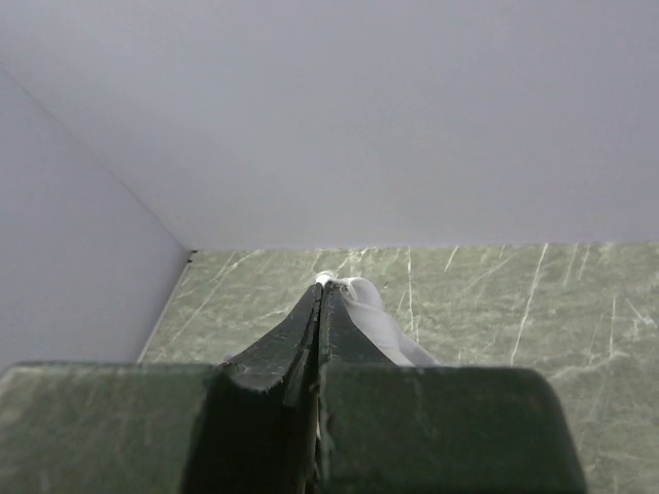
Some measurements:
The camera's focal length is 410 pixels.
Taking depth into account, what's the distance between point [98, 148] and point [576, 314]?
35.8 in.
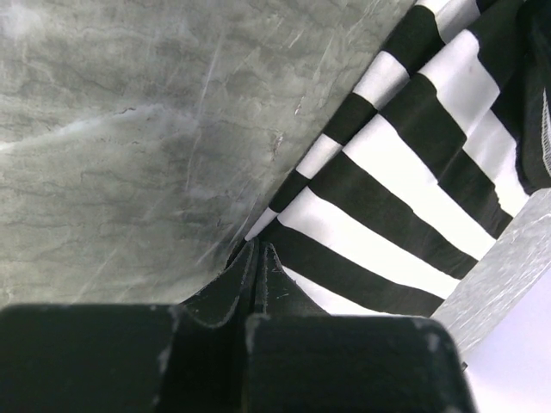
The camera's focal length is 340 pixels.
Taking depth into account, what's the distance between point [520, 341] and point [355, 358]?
28.1 in.
